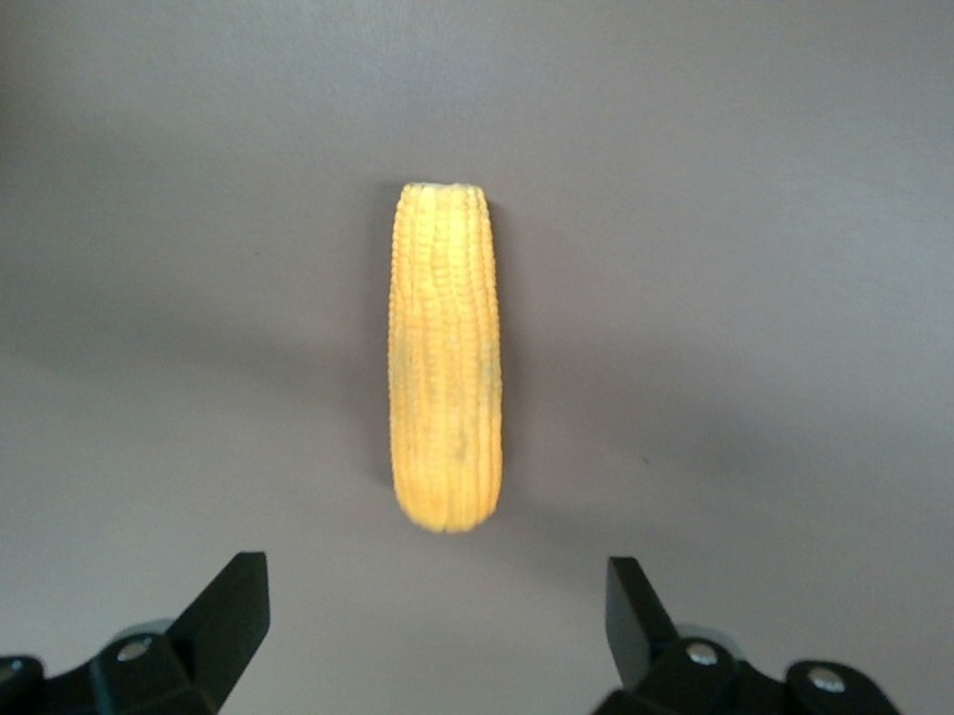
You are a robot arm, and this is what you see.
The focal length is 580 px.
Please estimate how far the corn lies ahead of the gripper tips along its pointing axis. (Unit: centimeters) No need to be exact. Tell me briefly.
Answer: Looks like 8 centimetres.
